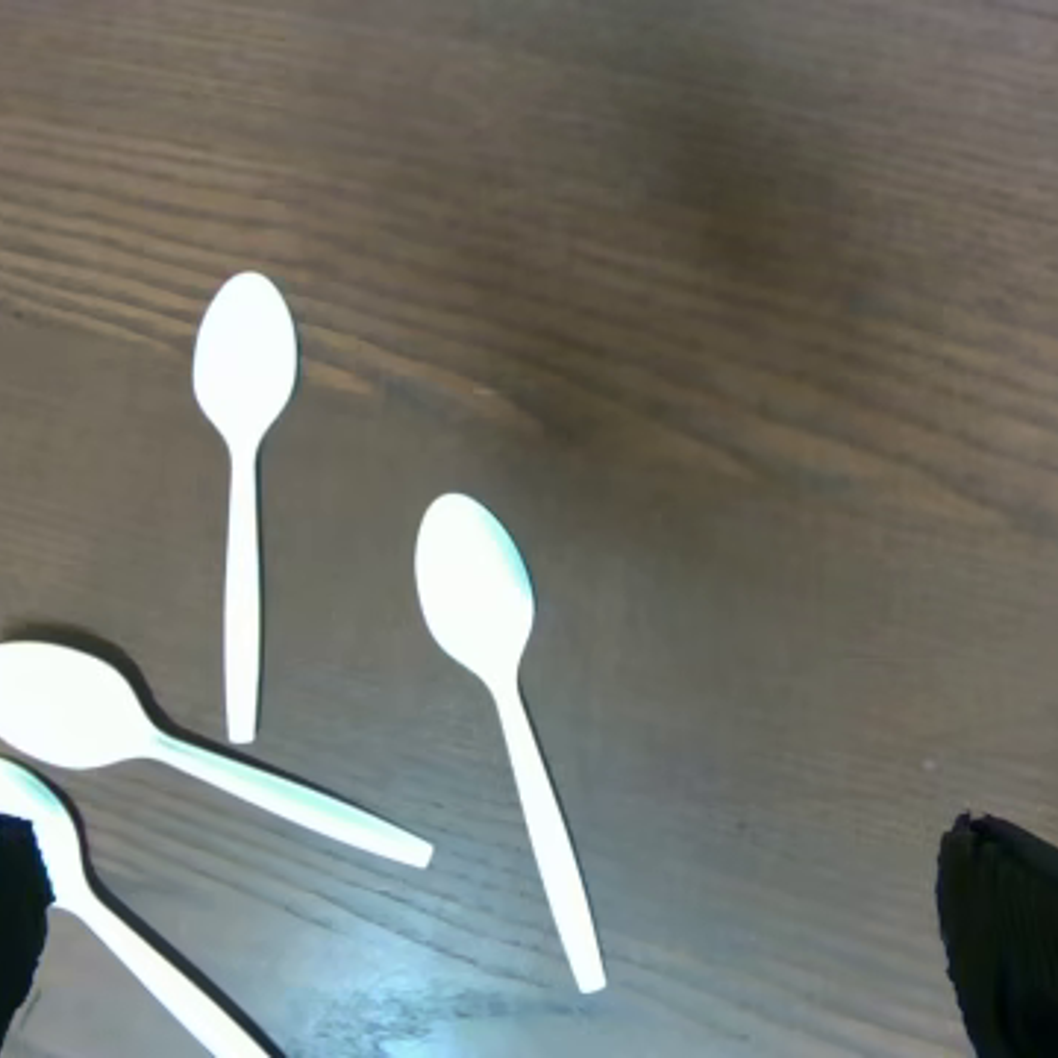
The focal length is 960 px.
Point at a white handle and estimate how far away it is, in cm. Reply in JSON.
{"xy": [548, 833], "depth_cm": 31.5}
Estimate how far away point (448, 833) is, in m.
0.317
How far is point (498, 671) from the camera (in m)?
0.324
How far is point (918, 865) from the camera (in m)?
0.306
